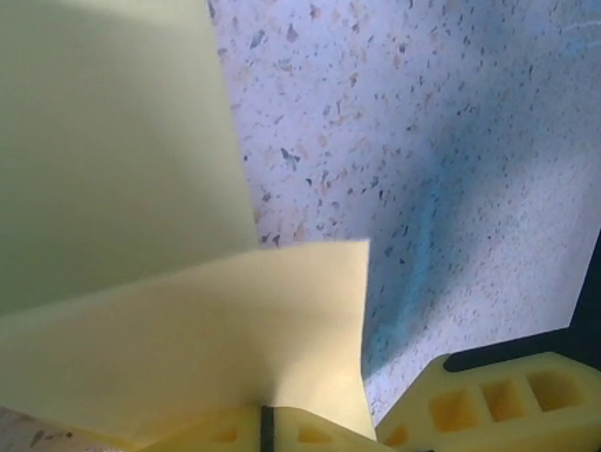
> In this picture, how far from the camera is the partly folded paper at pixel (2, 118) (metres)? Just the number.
0.058
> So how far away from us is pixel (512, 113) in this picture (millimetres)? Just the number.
210
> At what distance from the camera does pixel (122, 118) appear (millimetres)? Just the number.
70
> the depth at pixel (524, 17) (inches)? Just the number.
7.6
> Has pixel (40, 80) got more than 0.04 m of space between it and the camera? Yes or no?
Yes
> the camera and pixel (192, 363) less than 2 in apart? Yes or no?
No
